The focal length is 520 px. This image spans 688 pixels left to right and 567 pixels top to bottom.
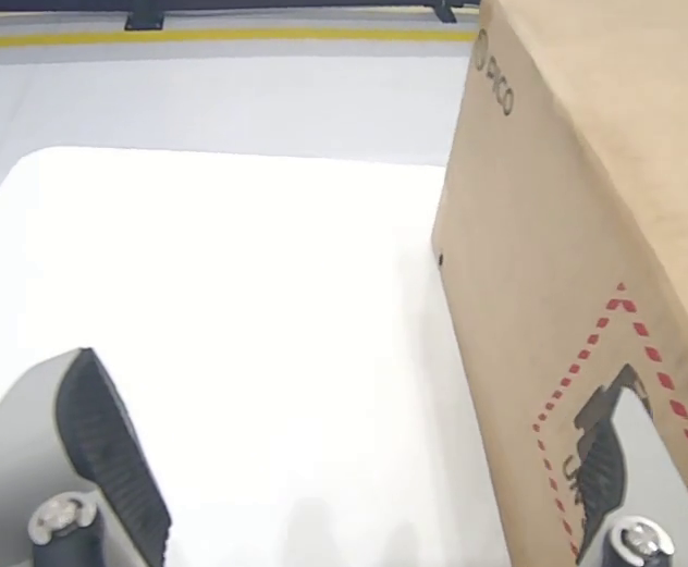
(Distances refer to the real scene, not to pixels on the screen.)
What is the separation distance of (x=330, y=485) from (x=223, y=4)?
2249 millimetres

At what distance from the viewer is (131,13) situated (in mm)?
2101

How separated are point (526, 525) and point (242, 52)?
2035 mm

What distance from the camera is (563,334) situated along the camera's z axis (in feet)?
0.600

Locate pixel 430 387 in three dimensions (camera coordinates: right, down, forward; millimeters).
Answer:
(50, 60, 294)

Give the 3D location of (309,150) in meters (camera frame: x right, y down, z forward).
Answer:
(-0.097, -0.380, 1.579)

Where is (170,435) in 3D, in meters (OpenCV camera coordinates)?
(-0.091, 0.079, 0.265)

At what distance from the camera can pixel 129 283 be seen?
33.9 centimetres

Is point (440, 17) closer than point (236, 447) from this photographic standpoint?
No

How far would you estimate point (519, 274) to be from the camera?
21.8 centimetres

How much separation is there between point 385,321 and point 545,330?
0.140 m

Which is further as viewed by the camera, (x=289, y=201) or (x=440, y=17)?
(x=440, y=17)

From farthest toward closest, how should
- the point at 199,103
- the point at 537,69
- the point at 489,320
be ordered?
the point at 199,103
the point at 489,320
the point at 537,69

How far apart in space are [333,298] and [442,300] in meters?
0.071

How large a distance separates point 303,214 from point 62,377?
30.6 centimetres

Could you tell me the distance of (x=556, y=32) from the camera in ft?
0.667

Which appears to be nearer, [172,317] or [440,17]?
[172,317]

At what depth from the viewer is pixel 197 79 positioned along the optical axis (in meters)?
1.827

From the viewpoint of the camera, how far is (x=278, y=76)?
73.55 inches

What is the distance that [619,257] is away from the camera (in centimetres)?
15.0

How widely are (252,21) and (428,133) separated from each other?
37.25 inches

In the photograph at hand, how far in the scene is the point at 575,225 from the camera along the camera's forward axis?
0.174 metres

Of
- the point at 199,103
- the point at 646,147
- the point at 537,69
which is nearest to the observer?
the point at 646,147
